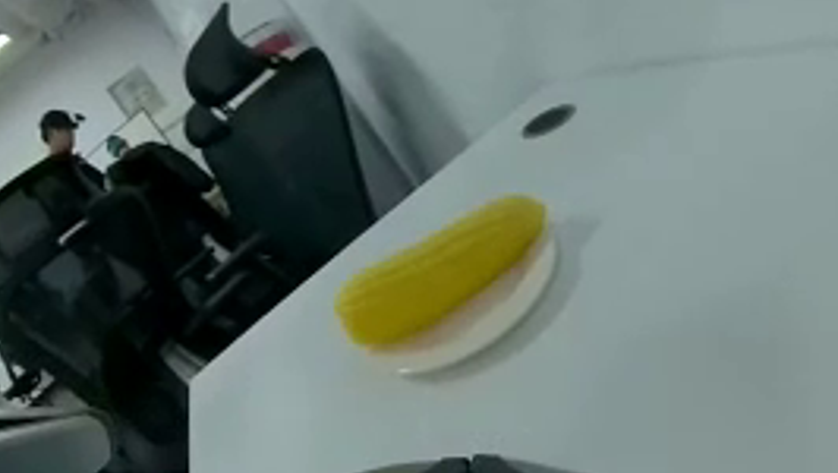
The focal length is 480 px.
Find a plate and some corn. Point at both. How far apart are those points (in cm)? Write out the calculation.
Plate: pixel (505, 307), depth: about 30.9 cm
Corn: pixel (420, 282), depth: about 32.5 cm
Gap across the image: about 5.9 cm
Depth gap = 32.5 - 30.9 = 1.6 cm
Distance = sqrt(gap across the image^2 + depth gap^2) = sqrt(5.9^2 + 1.6^2) = 6.1 cm
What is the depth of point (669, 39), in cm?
50.3
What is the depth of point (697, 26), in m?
0.46
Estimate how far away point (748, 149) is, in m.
0.31
